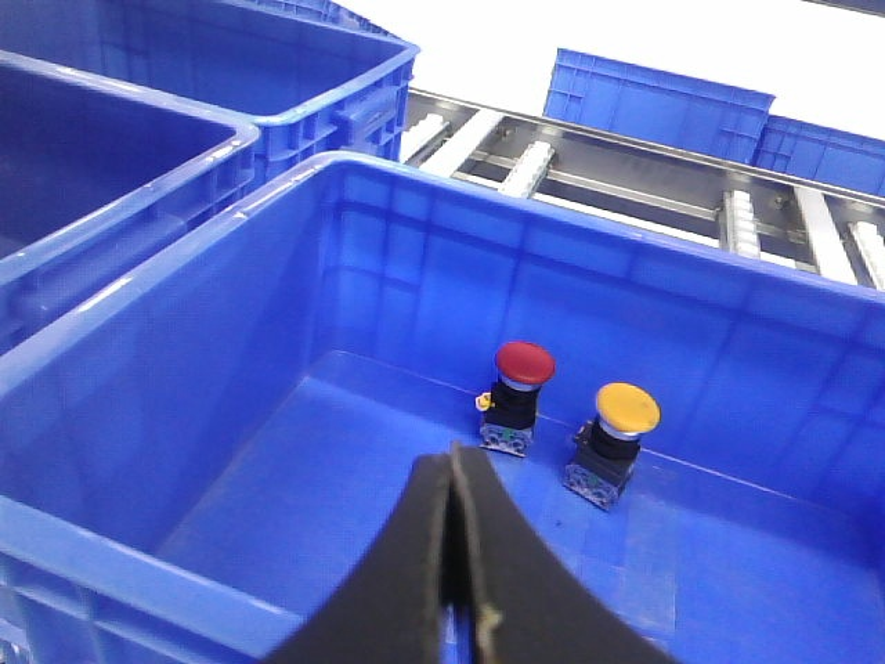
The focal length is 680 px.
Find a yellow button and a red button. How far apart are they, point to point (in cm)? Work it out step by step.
Yellow button: pixel (625, 404), depth ≈ 40.0 cm
Red button: pixel (520, 360), depth ≈ 42.5 cm
Gap in the image plane ≈ 6.4 cm
Depth gap = 42.5 - 40.0 = 2.5 cm
Straight-line distance = √(gap in the image plane² + depth gap²) = √(6.4² + 2.5²) = 6.9 cm
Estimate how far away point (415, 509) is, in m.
0.092
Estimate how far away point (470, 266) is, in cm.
44.6
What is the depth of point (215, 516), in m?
0.380
